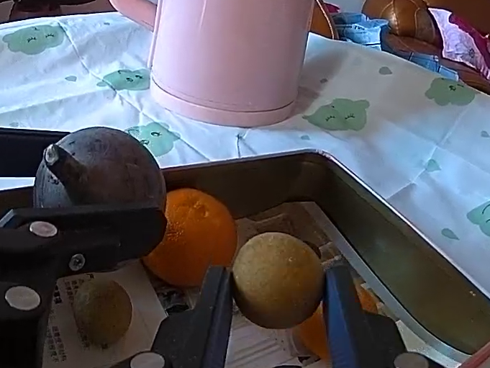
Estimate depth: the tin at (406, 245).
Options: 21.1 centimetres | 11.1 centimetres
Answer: 21.1 centimetres
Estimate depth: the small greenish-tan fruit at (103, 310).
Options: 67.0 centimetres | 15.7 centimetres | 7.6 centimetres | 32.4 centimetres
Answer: 15.7 centimetres
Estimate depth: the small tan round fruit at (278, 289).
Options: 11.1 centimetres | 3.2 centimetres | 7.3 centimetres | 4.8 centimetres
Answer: 11.1 centimetres
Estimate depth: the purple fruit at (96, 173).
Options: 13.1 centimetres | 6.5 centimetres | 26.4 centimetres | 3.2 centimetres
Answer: 13.1 centimetres
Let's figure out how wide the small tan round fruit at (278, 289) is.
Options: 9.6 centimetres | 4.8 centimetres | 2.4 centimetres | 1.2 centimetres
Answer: 2.4 centimetres
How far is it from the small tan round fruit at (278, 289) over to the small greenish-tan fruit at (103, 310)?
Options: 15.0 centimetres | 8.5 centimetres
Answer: 8.5 centimetres
